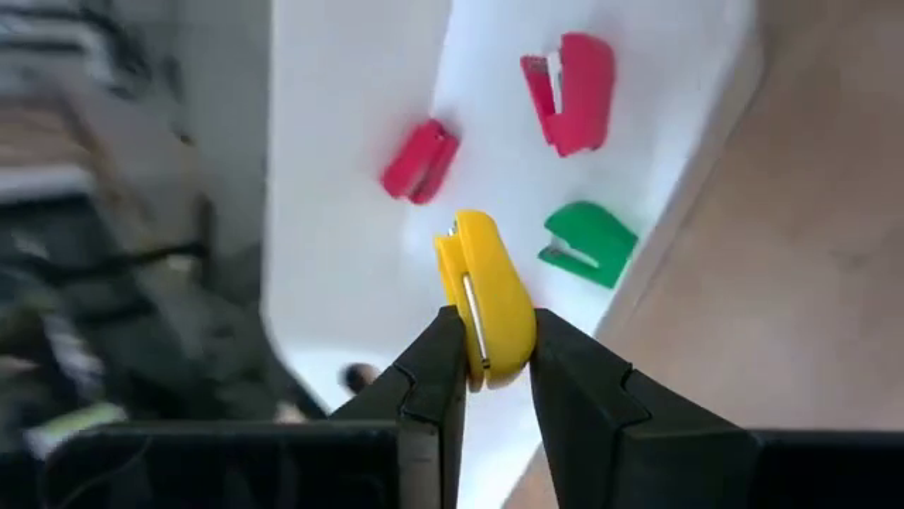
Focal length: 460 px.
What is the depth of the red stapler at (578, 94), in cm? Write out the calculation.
Actual span ≈ 3.9 cm
Endpoints: (562, 42), (596, 148)
Apparent span = √((596 - 562)² + (148 - 42)²) = 111 px
Distance from the camera = focal length · actual span / apparent span = 460 · 3.9 / 111 = 16.2 cm
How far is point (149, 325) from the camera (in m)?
3.60
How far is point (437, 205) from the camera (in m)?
0.23
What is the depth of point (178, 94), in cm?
260.3
